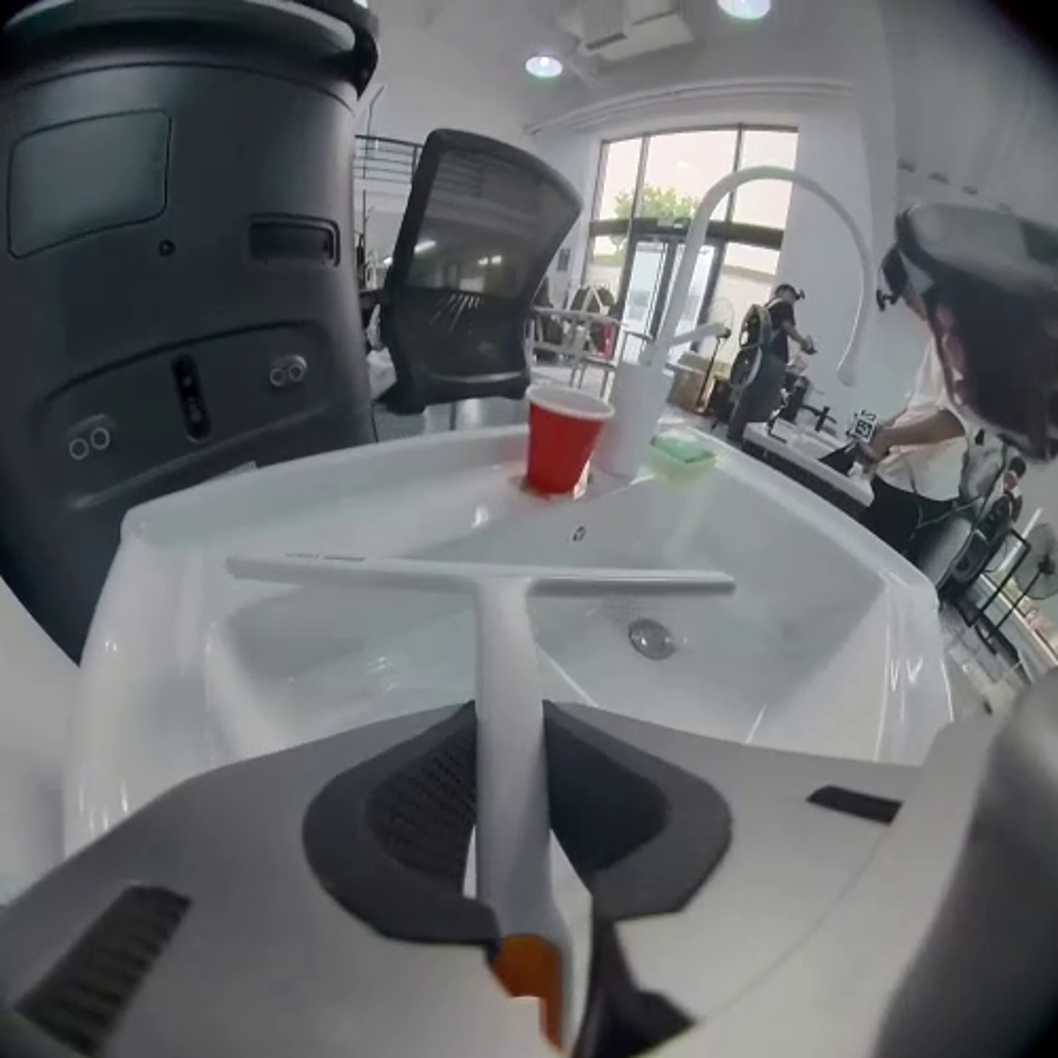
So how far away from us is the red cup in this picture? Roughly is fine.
23 cm.
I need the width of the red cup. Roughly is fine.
5 cm.
